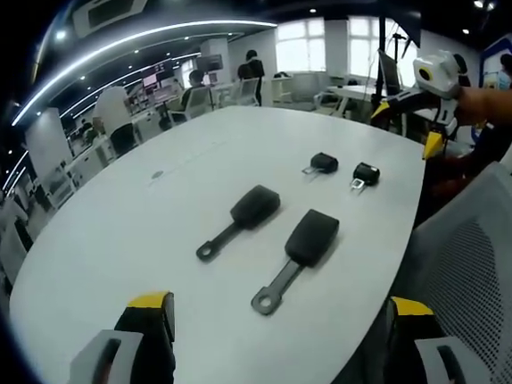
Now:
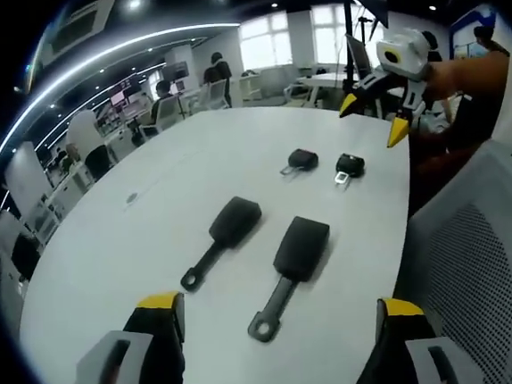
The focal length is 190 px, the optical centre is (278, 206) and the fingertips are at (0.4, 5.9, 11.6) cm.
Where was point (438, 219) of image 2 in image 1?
[441, 230]
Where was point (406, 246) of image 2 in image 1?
[407, 251]
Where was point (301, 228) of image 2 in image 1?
[314, 219]
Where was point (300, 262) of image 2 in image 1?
[309, 249]
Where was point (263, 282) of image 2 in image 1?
[272, 262]
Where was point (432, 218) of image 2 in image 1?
[435, 229]
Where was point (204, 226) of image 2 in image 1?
[226, 207]
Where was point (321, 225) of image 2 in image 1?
[332, 219]
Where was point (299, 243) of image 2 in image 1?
[310, 232]
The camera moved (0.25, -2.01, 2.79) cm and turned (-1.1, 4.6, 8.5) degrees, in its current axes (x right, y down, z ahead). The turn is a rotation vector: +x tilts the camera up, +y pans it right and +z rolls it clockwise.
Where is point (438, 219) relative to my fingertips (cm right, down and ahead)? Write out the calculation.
Match in image 1: (441, 230)
Lens distortion: too large to triangulate
Estimated depth ≈ 18.9 cm
Right of the camera ≈ 21.6 cm
Down from the camera ≈ 1.7 cm
From the fingertips = (right, down, depth) - fingertips = (21.6, 1.7, 18.9) - (0.4, 5.9, 11.6) = (21.2, -4.2, 7.3) cm
Between the fingers? no
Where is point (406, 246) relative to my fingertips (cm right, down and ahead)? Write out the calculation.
Match in image 1: (407, 251)
Lens distortion: too large to triangulate
Estimated depth ≈ 24.5 cm
Right of the camera ≈ 20.0 cm
Down from the camera ≈ 6.3 cm
From the fingertips = (right, down, depth) - fingertips = (20.0, 6.3, 24.5) - (0.4, 5.9, 11.6) = (19.6, 0.4, 12.9) cm
Between the fingers? no
